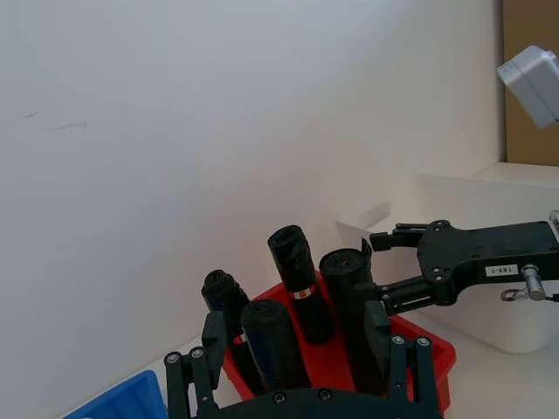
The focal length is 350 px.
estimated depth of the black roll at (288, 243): 15.3 inches.
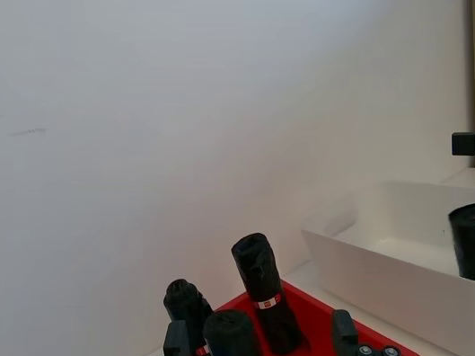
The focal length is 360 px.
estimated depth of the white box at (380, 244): 24.3 inches.
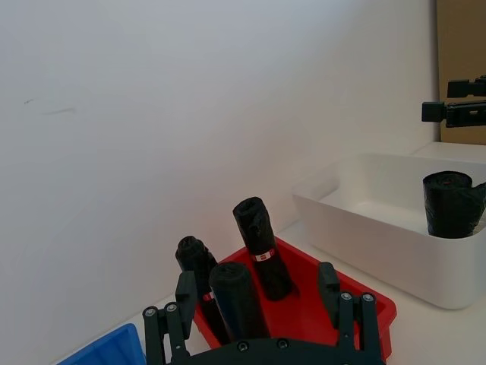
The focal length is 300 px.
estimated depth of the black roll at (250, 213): 15.4 inches.
